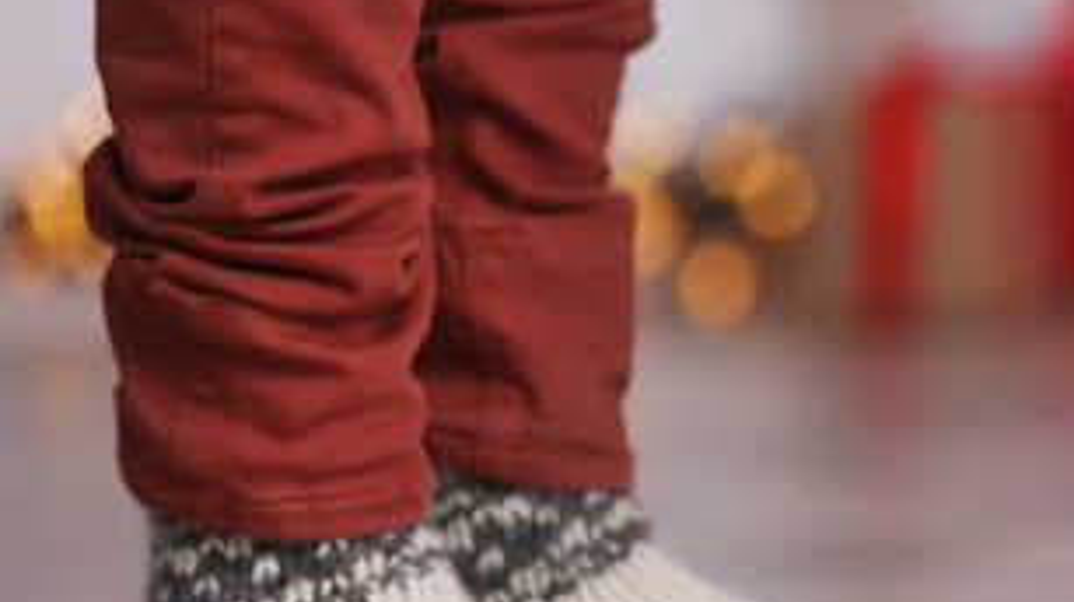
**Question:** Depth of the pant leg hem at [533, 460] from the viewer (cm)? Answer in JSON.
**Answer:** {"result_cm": 189}

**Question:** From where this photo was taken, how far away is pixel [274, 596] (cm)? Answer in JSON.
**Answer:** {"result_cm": 179}

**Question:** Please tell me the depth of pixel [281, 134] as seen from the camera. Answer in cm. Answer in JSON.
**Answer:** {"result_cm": 174}

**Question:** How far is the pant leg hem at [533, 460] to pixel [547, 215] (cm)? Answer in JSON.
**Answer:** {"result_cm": 8}

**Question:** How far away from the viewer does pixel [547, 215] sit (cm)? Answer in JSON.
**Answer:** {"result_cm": 190}

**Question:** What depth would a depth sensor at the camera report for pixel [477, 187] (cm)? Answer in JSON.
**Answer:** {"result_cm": 189}

